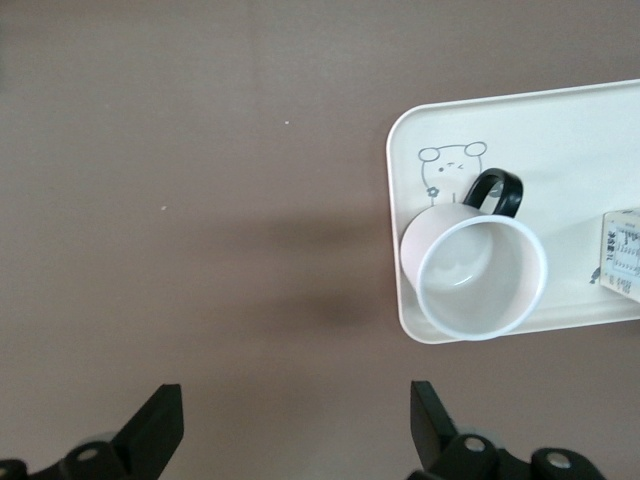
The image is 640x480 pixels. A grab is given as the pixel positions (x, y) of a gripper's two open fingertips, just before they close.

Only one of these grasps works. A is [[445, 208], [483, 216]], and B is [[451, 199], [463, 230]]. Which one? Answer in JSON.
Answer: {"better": "B", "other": "too_narrow"}

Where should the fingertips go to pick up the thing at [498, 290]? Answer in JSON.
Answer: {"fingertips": [[479, 229], [495, 198]]}

